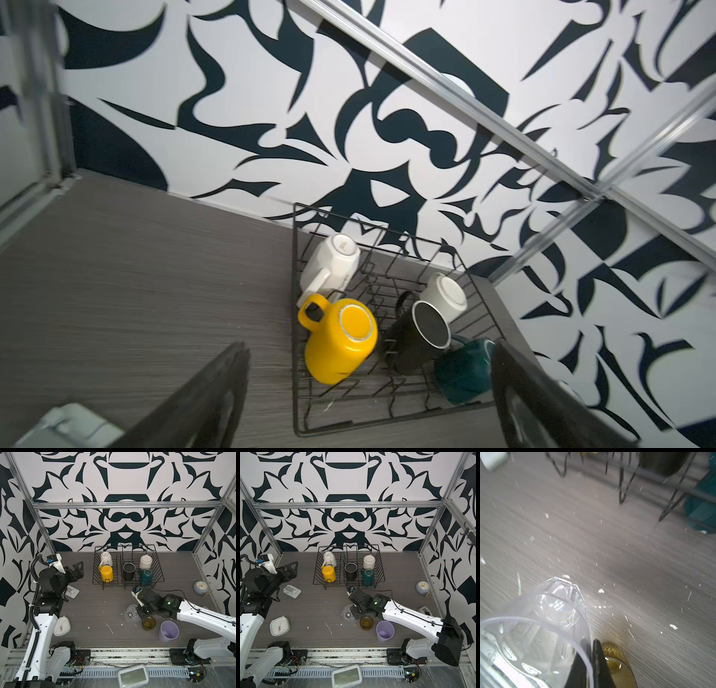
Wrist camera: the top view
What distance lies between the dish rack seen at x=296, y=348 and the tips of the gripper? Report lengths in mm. 234
